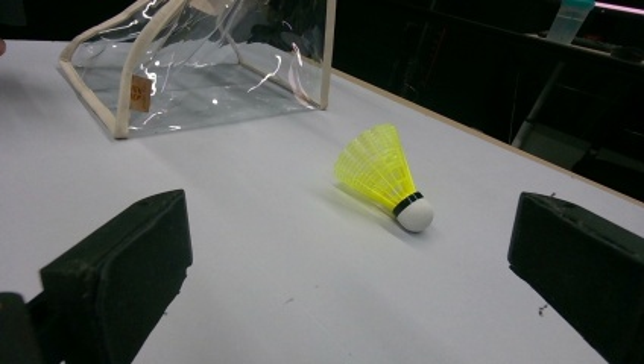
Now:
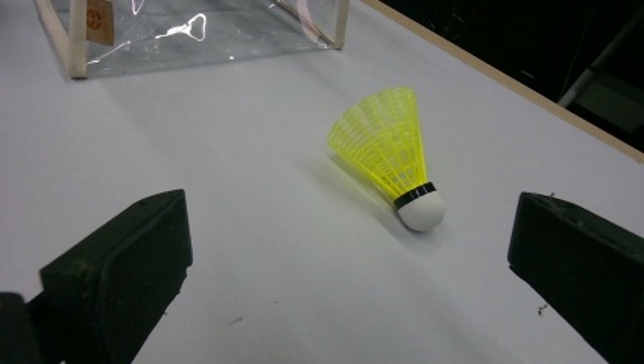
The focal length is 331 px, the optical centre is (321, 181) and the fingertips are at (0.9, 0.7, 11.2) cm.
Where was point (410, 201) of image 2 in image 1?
[405, 207]
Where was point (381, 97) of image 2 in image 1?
[374, 131]
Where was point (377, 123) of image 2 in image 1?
[373, 150]
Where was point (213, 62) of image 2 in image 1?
[226, 123]
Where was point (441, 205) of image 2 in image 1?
[430, 207]
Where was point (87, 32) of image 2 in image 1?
[130, 102]
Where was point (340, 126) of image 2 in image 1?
[345, 156]
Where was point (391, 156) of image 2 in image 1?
[386, 175]
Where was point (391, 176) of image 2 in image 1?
[388, 190]
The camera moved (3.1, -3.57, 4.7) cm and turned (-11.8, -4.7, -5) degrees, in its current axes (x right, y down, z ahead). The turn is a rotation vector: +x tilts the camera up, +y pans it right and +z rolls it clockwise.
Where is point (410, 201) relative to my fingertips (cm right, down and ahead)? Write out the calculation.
Match in image 1: (405, 207)
Lens distortion: small
Corrected for the turn = (405, 207) rotated by (11.8, 4.7, 5) degrees = (435, 147)
Shift in y = 147 - 201 = -54 px
Pixels from centre = 147 - 181 = -34 px
Depth = (focal length * move down - pixels from centre * move ahead) / shift = (331 * (-3.57) - (-34) * 4.7) / (-54) = (-1181.67 - (-159.8)) / (-54) = -1021.87 / (-54) = 18.9 cm
Right of the camera = (x - centre x) * depth / focal length = (410 - 321) * 18.9 / 331 = 5.1 cm
Down from the camera = (y - centre y) * depth / focal length = (201 - 181) * 18.9 / 331 = 1.1 cm
Offset = (right, down, depth) - fingertips = (5.1, 1.1, 18.9) - (0.9, 0.7, 11.2) = (4.2, 0.4, 7.7) cm
Between the fingers? no
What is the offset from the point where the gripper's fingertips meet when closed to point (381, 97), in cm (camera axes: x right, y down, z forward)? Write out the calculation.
Match in image 1: (374, 131)
Lens distortion: small
Corrected for the turn = (374, 131) rotated by (11.8, 4.7, 5) degrees = (414, 63)
Shift in y = 63 - 97 = -34 px
Pixels from centre = 63 - 181 = -118 px
Depth = (focal length * move down - pixels from centre * move ahead) / shift = (331 * (-3.57) - (-118) * 4.7) / (-34) = (-1181.67 - (-554.6)) / (-34) = -627.07 / (-34) = 18.4 cm
Right of the camera = (x - centre x) * depth / focal length = (381 - 321) * 18.4 / 331 = 3.3 cm
Down from the camera = (y - centre y) * depth / focal length = (97 - 181) * 18.4 / 331 = -4.7 cm
Offset = (right, down, depth) - fingertips = (3.3, -4.7, 18.4) - (0.9, 0.7, 11.2) = (2.4, -5.4, 7.2) cm
Between the fingers? no
